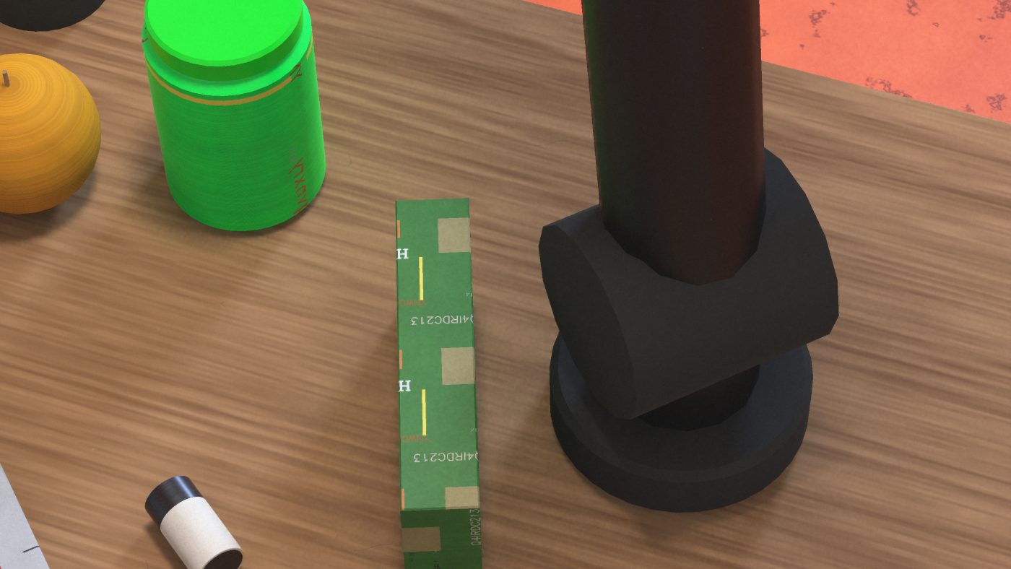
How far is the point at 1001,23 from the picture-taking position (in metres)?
2.40

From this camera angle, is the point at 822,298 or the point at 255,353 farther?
the point at 255,353

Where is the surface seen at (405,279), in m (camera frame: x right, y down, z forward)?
(-0.048, -0.002, 1.305)

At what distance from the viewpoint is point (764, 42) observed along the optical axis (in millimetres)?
2394

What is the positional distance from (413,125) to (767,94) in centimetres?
19.3

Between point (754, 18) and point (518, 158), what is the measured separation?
325 millimetres

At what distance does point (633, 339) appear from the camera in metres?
1.23

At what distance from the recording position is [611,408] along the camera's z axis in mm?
1284

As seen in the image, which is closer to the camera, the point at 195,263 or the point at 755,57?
the point at 755,57

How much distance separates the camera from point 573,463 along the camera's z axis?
1342 millimetres

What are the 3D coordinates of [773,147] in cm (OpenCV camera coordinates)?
(14.3, -7.3, 146.5)

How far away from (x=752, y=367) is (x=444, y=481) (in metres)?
0.16

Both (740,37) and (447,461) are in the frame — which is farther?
(447,461)

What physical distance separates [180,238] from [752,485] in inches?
13.10

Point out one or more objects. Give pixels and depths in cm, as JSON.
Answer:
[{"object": "battery", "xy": [192, 526], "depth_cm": 129.9}]

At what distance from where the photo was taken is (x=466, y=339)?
1284mm

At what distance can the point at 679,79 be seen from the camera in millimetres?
1147

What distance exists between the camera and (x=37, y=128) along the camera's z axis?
1.39 meters
